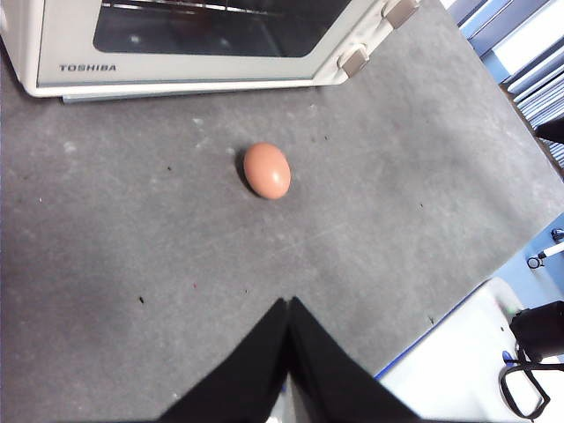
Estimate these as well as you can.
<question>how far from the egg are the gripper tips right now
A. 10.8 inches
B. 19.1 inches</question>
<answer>A. 10.8 inches</answer>
